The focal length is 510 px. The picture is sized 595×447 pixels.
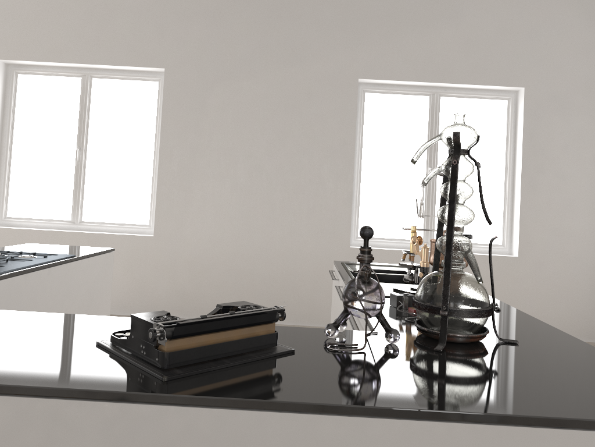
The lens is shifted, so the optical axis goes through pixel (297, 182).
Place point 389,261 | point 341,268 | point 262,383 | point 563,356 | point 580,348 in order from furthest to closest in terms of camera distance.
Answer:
1. point 389,261
2. point 341,268
3. point 580,348
4. point 563,356
5. point 262,383

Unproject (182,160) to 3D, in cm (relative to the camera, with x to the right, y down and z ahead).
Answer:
(-121, -23, 539)

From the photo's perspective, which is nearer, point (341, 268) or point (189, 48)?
point (341, 268)

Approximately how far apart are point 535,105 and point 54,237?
5217mm

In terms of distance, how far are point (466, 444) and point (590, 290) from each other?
17.0 ft

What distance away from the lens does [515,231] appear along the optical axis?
5.43 meters

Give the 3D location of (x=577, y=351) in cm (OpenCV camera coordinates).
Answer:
(77, 46, 141)

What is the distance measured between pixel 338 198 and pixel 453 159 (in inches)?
154

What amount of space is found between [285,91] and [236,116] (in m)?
0.57

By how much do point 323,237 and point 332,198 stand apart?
42 centimetres

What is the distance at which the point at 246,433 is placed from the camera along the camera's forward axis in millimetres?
939

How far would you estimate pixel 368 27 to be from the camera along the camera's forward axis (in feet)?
17.8

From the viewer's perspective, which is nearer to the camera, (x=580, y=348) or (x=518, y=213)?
(x=580, y=348)

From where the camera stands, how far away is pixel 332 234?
5347 mm

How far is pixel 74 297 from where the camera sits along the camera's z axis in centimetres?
282

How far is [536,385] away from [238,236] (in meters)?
4.39

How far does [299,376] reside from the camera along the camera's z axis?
42.5 inches

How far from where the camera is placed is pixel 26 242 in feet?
17.6

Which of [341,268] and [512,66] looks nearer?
[341,268]

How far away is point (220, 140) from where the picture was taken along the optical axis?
212 inches

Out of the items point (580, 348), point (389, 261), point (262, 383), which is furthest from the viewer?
point (389, 261)

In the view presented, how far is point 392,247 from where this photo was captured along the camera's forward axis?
5.52m

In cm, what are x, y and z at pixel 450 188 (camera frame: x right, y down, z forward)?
(43, 2, 145)
